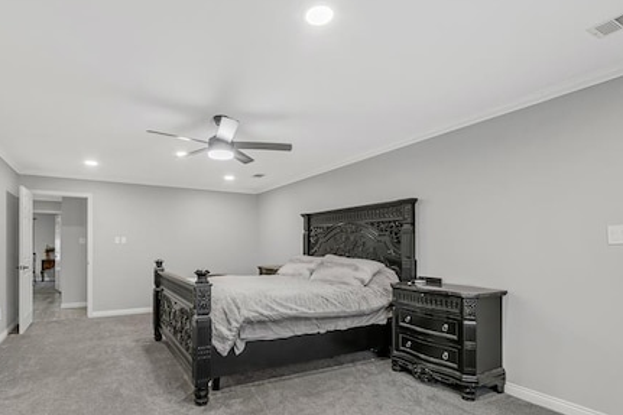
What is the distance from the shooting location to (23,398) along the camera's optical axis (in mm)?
2547

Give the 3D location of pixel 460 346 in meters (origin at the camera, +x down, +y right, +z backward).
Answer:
(1.14, 1.18, -3.03)

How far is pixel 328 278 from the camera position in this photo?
14.0 feet

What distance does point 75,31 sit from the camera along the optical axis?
6.55 feet

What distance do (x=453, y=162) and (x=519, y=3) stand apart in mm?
1878

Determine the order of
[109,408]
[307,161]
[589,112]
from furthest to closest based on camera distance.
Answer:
1. [307,161]
2. [589,112]
3. [109,408]

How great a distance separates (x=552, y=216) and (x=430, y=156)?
1318 millimetres

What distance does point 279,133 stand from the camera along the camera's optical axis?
3.96 meters

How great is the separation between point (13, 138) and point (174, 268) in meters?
3.47

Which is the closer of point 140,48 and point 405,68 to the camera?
point 140,48

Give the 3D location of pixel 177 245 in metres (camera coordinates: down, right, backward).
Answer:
(0.73, -2.59, -6.65)

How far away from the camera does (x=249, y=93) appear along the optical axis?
292cm

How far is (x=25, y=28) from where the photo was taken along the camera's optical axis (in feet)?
6.36

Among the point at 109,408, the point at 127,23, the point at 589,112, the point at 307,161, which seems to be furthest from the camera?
the point at 307,161

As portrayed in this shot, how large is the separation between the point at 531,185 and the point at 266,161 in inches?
122

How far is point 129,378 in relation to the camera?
3063 millimetres

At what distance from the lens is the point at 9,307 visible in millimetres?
4518

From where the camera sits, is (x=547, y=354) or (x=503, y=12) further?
(x=547, y=354)

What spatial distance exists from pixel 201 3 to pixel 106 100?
1.54 metres

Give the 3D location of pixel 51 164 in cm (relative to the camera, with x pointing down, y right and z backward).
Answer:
(-62, -378, -494)

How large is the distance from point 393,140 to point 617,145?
6.46 ft

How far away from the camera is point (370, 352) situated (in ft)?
13.5

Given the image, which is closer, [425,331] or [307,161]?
[425,331]
